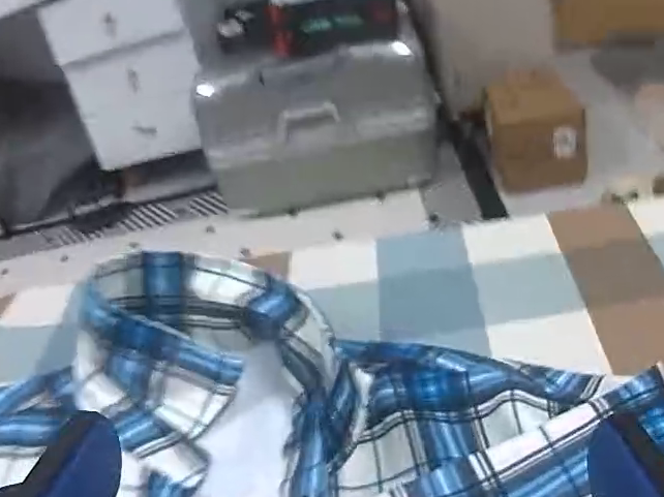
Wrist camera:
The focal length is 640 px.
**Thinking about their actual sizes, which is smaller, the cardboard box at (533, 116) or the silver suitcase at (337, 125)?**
The cardboard box

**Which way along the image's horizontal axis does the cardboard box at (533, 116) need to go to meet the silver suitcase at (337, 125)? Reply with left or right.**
Left

